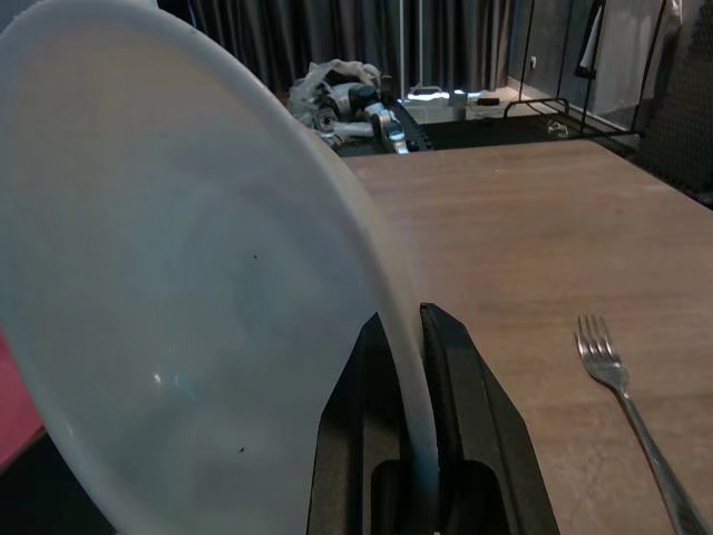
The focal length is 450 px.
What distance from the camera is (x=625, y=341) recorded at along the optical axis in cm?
31.0

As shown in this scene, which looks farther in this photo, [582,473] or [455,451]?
[582,473]

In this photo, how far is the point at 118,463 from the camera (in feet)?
0.47

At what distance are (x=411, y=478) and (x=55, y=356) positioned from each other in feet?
0.41

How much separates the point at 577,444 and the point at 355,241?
0.24 m

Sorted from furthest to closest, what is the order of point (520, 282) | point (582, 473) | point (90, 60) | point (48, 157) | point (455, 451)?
1. point (520, 282)
2. point (582, 473)
3. point (48, 157)
4. point (90, 60)
5. point (455, 451)

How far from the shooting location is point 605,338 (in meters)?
0.31

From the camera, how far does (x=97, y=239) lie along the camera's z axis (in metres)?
0.14

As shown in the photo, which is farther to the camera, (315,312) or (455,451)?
(315,312)

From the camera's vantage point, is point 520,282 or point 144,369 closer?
point 144,369

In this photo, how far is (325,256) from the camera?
118 mm

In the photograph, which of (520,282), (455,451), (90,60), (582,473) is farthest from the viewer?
(520,282)

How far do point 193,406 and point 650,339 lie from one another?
0.30 meters

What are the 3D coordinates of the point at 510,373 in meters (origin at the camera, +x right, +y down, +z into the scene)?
(0.098, 0.068, 0.292)

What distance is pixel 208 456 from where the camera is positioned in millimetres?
146

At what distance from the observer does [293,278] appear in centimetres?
13.0

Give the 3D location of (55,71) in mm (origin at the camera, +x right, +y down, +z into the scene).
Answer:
(-63, -41, 95)

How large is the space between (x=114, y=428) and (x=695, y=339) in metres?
0.35

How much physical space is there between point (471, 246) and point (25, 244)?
37.2 cm

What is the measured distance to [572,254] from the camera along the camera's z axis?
1.360ft

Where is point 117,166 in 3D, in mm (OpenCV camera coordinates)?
(-67, -28, 127)

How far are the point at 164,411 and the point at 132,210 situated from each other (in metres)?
0.07

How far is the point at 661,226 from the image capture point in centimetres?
45.0
